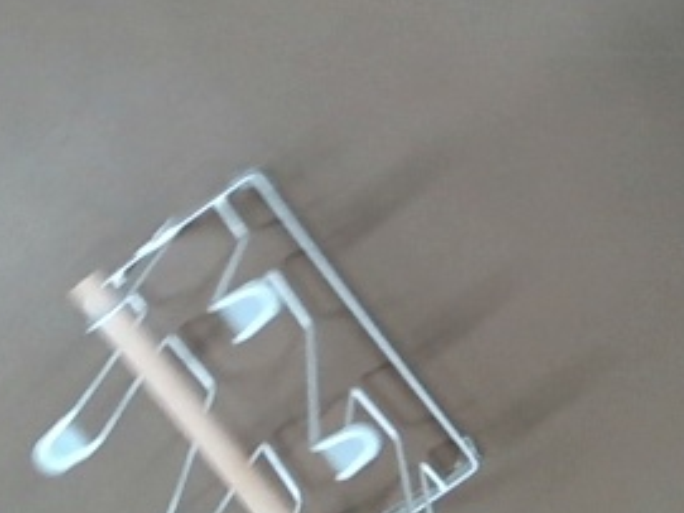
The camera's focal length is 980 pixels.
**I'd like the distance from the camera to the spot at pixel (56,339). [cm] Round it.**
60 cm, roughly.

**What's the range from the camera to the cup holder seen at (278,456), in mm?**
I'd say 616 mm.

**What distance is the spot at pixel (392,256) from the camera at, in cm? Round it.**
Maybe 59 cm.

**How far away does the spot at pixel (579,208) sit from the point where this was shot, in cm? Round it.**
Around 58 cm.

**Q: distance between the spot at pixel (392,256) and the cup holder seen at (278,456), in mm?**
Straight line: 145 mm.

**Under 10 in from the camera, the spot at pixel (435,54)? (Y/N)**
N.

